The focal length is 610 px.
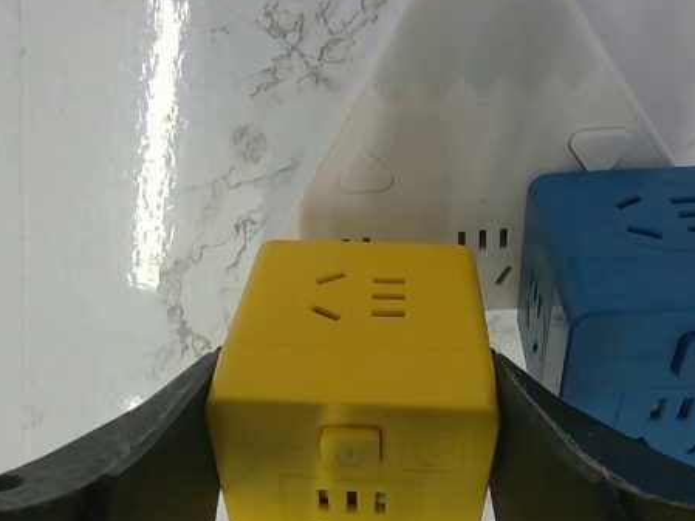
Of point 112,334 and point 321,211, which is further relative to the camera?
point 112,334

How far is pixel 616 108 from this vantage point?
160 mm

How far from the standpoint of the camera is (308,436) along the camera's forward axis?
12.1cm

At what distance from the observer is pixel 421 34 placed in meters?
0.153

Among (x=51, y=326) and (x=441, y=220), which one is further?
(x=51, y=326)

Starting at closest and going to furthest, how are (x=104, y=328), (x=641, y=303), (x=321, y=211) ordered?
(x=641, y=303), (x=321, y=211), (x=104, y=328)

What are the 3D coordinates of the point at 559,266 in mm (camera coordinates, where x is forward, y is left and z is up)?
(140, -50, -1)

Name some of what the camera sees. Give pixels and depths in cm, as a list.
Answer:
- blue socket cube (691,320): 12.3 cm
- yellow socket cube (355,436): 11.8 cm
- white triangular holder (474,143): 16.8 cm

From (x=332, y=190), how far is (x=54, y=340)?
14.7 centimetres

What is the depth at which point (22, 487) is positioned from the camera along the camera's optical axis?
7.2 cm

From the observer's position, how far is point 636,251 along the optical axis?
0.448 ft

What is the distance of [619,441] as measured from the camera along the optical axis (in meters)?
0.089

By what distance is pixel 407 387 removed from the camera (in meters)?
0.118

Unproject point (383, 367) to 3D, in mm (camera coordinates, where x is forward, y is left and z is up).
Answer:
(123, -7, -22)

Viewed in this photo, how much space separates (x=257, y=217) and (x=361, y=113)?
0.242ft

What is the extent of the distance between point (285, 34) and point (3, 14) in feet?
0.305

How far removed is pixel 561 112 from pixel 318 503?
11.7 centimetres

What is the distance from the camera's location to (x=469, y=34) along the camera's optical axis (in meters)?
0.153
